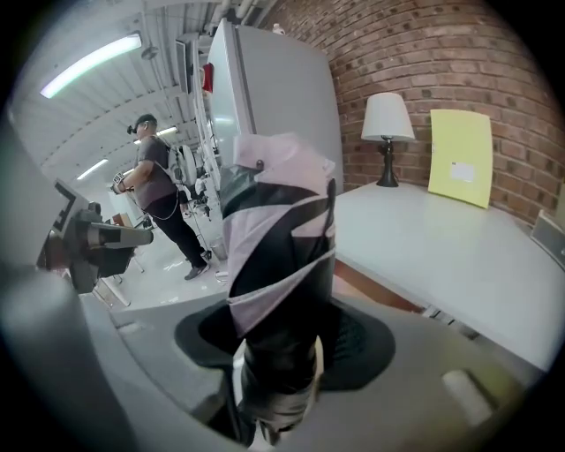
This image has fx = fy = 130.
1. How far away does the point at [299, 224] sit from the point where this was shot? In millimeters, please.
66 mm.
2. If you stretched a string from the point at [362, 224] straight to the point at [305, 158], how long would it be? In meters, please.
0.251 m.
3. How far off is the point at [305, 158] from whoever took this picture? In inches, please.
2.8 in.
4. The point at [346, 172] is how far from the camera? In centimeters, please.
75.7 cm.
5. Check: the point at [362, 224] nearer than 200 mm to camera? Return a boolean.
False
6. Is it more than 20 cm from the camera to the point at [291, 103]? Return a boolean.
True
